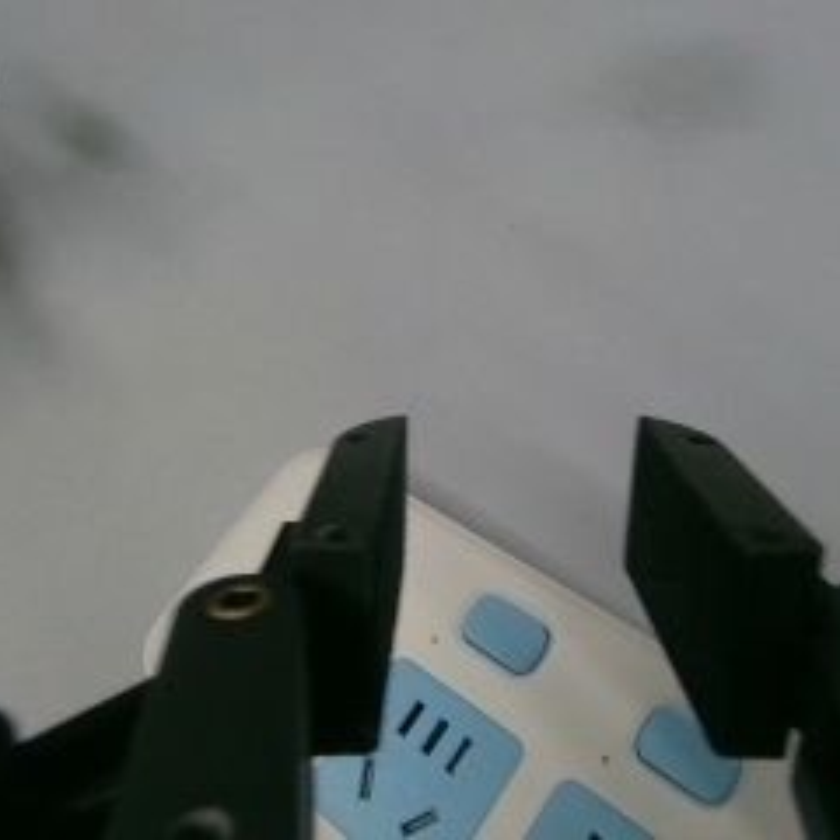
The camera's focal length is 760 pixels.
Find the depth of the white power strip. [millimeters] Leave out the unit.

152

